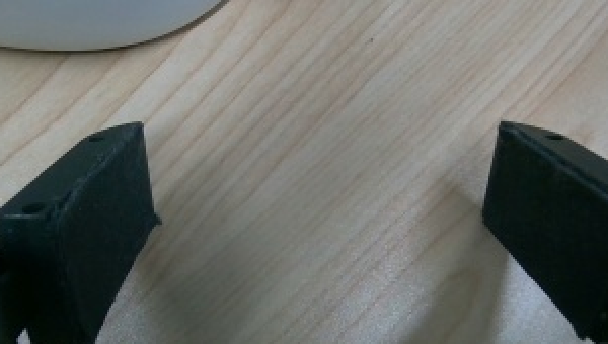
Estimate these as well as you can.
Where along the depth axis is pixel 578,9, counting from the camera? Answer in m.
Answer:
roughly 0.131 m
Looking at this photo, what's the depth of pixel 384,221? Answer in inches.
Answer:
roughly 4.0 in
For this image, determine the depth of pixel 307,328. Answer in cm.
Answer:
roughly 9.2 cm
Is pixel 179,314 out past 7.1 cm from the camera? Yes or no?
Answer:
yes
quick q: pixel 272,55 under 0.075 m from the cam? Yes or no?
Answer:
no
